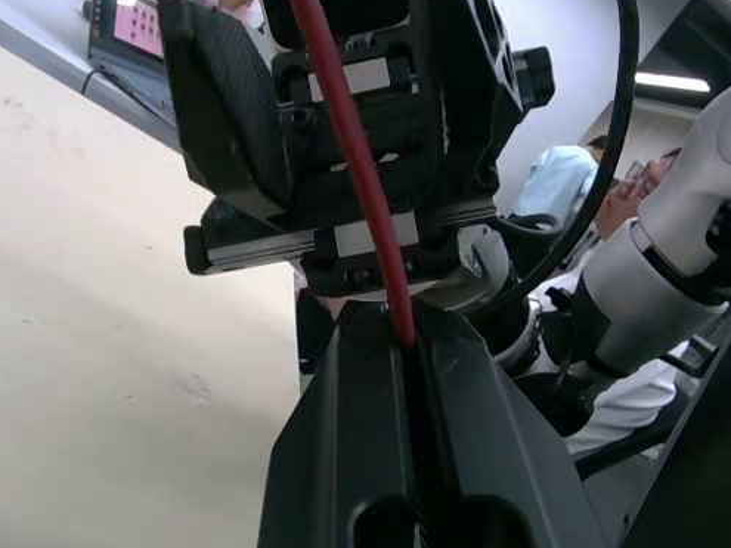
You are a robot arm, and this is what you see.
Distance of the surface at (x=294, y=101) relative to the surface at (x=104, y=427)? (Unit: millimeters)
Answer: 187 mm
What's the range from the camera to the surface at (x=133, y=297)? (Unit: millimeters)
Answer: 363 mm
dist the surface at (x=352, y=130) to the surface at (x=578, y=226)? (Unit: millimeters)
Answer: 151 mm
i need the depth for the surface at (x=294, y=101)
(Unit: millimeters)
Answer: 147 mm
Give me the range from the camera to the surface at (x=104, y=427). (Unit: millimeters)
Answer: 258 mm
